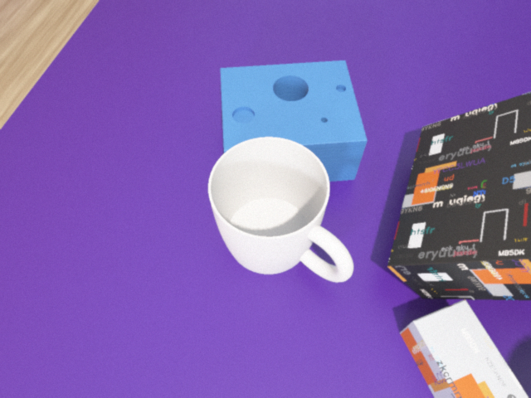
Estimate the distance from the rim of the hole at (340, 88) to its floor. ~0.004 m
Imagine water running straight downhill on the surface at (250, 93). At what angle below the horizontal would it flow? ~0 degrees
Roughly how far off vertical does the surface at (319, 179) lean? ~1 degree
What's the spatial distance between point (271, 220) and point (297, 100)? ~0.091 m
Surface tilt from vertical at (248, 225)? ~90 degrees
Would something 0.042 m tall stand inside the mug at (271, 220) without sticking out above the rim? yes
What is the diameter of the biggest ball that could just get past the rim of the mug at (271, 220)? ~0.069 m
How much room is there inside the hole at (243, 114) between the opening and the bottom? ~0.004 m
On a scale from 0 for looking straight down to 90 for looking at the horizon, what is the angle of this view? ~31 degrees
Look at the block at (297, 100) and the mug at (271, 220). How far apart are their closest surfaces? ~0.008 m
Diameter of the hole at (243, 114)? ~0.016 m
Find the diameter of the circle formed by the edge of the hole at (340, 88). ~0.008 m
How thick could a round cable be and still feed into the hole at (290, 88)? ~0.027 m
